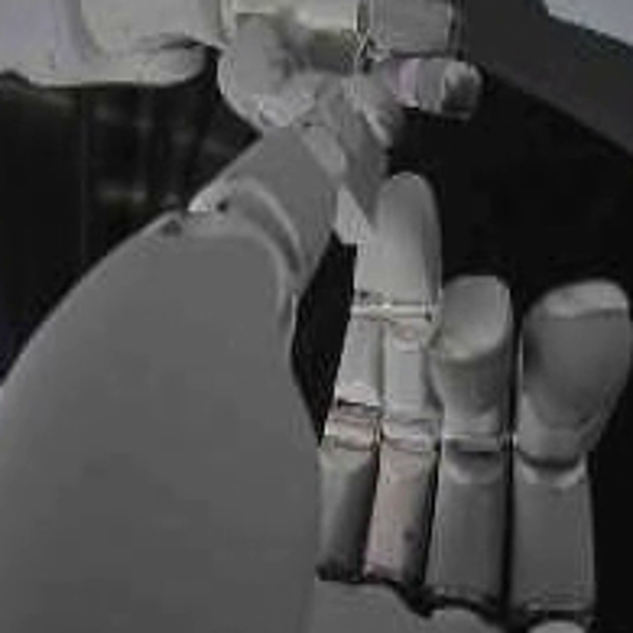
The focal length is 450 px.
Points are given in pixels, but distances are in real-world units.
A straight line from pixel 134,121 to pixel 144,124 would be 0.03 metres long.
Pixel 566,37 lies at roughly 0.36 metres from the camera.
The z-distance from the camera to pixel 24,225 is 1.30 metres.
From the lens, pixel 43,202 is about 1.28 metres away.
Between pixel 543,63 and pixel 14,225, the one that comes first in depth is pixel 543,63.
